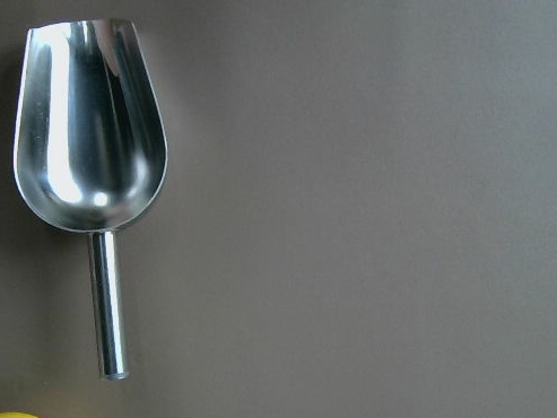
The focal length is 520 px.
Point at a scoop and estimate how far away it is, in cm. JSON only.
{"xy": [90, 146], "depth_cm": 35.5}
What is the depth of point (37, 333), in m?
0.385
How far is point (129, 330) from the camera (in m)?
0.387
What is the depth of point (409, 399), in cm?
40.0
